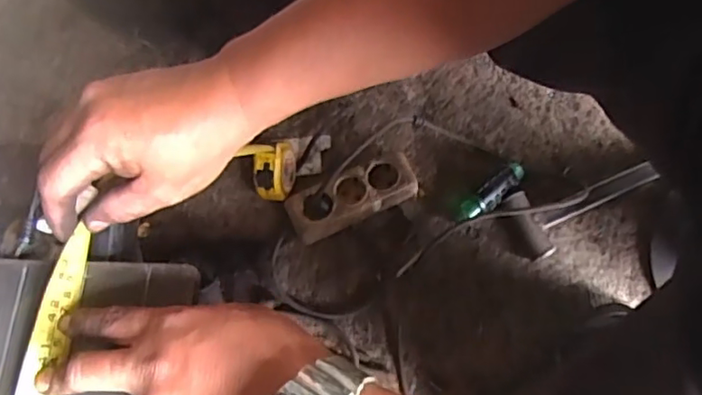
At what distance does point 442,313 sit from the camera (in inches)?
28.62

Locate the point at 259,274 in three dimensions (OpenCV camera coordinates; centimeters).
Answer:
(-10.9, 9.2, 70.7)

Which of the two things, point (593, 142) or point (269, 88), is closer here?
point (269, 88)

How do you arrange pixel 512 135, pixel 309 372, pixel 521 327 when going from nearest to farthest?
pixel 309 372
pixel 521 327
pixel 512 135

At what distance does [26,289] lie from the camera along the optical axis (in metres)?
0.382

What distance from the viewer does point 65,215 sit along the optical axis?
350mm

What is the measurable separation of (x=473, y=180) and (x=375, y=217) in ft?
0.455

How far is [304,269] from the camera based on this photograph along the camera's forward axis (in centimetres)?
74.2

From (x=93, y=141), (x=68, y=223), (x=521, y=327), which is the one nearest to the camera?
(x=93, y=141)

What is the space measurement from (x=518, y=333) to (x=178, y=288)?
463mm

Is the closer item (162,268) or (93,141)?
(93,141)

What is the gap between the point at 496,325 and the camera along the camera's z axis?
714 mm

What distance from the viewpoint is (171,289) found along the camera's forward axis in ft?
1.241

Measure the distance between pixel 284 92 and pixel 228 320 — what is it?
133 mm

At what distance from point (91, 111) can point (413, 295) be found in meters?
0.492

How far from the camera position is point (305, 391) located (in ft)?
0.904

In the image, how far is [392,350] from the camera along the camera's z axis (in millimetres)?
719

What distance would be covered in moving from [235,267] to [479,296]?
11.72 inches

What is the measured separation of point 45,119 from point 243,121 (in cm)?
56.7

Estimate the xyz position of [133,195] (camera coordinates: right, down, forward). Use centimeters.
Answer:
(-13.0, -0.1, 35.4)

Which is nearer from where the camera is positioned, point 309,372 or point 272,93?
point 309,372

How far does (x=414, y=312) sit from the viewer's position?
0.729 metres

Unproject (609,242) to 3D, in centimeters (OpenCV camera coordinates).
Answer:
(32.4, 5.6, 74.7)
